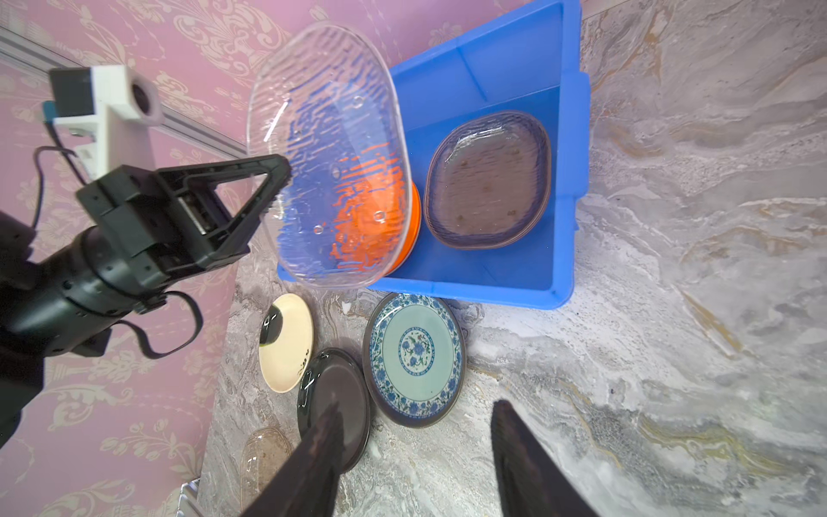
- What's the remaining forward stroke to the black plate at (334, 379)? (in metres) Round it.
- 0.24m
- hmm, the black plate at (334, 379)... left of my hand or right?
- left
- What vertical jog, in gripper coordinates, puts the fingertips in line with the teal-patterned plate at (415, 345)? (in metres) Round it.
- 0.17m down
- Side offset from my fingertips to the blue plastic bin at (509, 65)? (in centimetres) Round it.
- 10cm to the right
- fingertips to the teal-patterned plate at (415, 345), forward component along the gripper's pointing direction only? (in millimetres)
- 217mm
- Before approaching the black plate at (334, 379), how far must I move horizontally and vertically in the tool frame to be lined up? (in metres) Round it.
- 0.12m to the left, 0.25m down
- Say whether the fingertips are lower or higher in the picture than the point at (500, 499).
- higher
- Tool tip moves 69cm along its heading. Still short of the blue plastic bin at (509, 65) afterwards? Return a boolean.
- false
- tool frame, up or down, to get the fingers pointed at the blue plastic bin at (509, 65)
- up
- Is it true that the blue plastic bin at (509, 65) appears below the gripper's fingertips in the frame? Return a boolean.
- false
